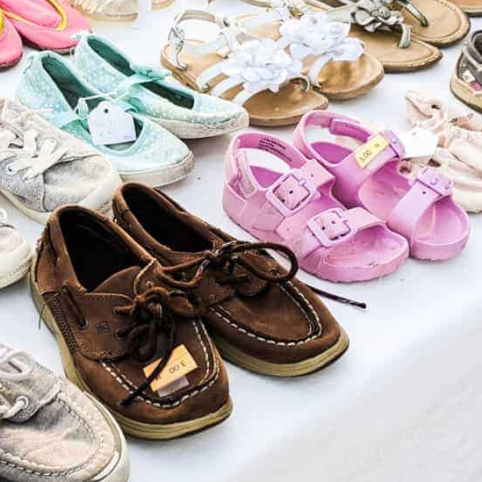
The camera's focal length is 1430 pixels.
Which is closest to the camera between the tan strappy sandal near (312, 45) and pixel (184, 285)?

pixel (184, 285)

How far away does the pink plastic sandal near (306, 213) sit from the point where this was shot, in cm?

114.7 cm

Let me know the depth of pixel (467, 195). Use cm.

120.1 cm

Say how far pixel (154, 326) is from the pink plastic sandal near (306, 213). Use cm.

20.0 cm

Depth of pixel (441, 406) from the viewer, in cm?

111.6 cm

From the camera, how far is pixel (154, 326), in cm?

100.8 cm

Find the distance between the tan strappy sandal near (312, 45) and pixel (441, 406). Use cm.

37.5 cm

